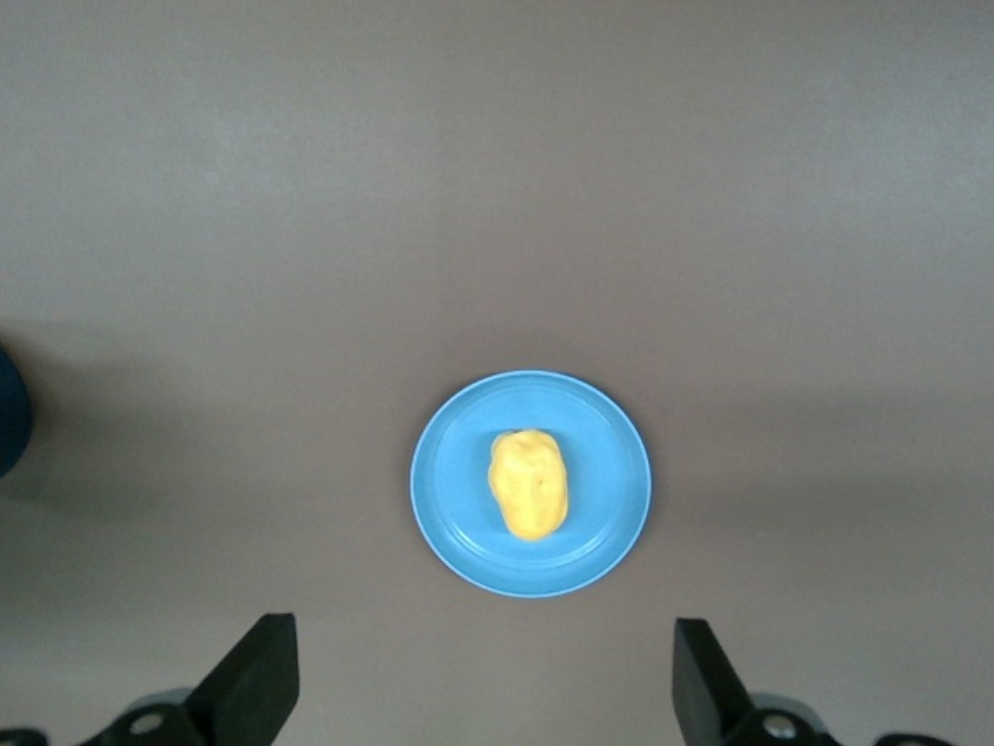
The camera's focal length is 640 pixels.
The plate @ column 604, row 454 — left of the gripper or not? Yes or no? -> no
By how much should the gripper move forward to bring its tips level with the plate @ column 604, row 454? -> 0.369 m
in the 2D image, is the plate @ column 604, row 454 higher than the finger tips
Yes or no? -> yes
